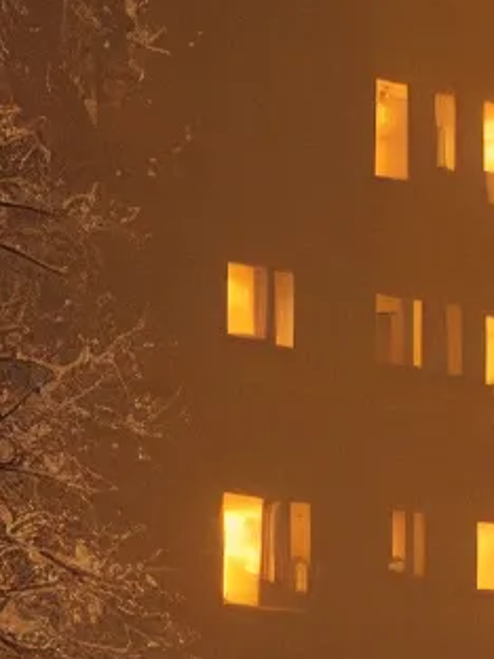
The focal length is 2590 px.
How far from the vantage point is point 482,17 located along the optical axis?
45.4m

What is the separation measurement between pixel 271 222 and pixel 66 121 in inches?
164

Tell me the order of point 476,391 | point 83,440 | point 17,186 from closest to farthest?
1. point 17,186
2. point 83,440
3. point 476,391

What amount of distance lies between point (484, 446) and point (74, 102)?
993 centimetres

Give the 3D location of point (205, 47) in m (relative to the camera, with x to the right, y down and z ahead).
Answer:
(-0.69, -4.71, 43.18)

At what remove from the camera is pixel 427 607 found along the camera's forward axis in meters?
43.9

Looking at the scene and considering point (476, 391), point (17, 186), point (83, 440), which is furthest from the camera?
point (476, 391)

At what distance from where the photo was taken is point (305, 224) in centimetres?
4325

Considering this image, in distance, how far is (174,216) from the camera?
139 ft

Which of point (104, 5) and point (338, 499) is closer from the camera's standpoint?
point (104, 5)

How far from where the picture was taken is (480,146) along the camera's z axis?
4541 centimetres

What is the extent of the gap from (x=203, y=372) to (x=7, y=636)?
22.0 meters

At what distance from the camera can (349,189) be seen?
43.5 metres

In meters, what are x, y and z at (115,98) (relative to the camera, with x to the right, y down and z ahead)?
(-1.35, -2.37, 26.53)

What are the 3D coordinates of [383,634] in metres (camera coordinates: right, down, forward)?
(2.27, 5.08, 43.29)

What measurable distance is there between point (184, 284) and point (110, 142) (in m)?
2.63

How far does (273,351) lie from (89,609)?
22386 millimetres

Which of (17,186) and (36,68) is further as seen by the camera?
(36,68)

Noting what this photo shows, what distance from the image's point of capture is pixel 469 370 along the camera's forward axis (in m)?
45.0

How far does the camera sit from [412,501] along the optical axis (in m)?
44.1

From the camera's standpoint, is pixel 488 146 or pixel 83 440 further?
pixel 488 146

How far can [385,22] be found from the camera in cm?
4389

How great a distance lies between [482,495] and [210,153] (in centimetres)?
770
